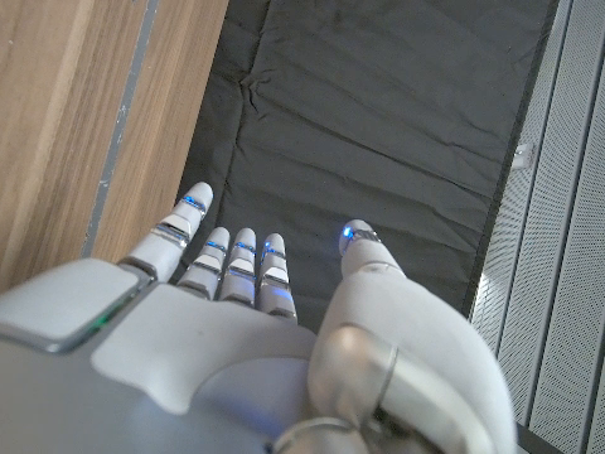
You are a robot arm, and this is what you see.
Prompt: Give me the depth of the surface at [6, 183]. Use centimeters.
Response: 14.0cm

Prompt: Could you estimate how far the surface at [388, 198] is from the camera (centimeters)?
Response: 74.4cm

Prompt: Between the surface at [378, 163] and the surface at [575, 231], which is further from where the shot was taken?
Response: The surface at [575, 231]

